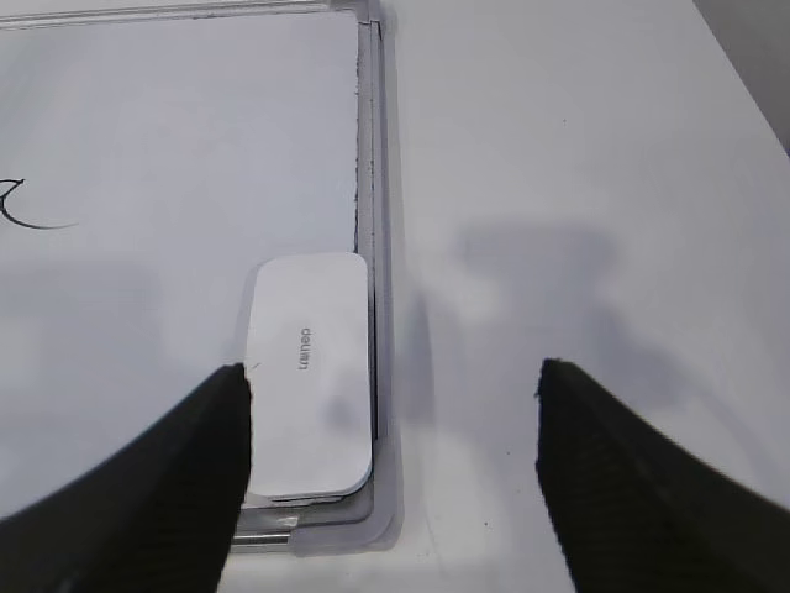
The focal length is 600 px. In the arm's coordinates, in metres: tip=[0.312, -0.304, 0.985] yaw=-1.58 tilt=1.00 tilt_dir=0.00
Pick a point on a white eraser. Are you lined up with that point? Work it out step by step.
White eraser: pixel (309, 357)
Going straight down, the gripper lands at: (394, 552)
Error right in the image ≈ -0.041 m
Error up in the image ≈ 0.082 m
Image right, in the arm's axes = (cos(yaw), sin(yaw)) = (cos(-1.58), sin(-1.58)) = (-0.009, -1.000)
Image up, in the arm's axes = (-sin(yaw), cos(yaw)) = (1.000, -0.009)
Move = error right * image right + error up * image up = -0.041 * (-0.009, -1.000) + 0.082 * (1.000, -0.009) = (0.082, 0.040) m
Target = tip + move = (0.312, -0.304) + (0.082, 0.040) = (0.394, -0.264) m
Distance to move = sqrt(0.082^2 + 0.040^2) = 0.091 m
Lined up (within 0.02 m)? 0.091 >= 0.02, so no
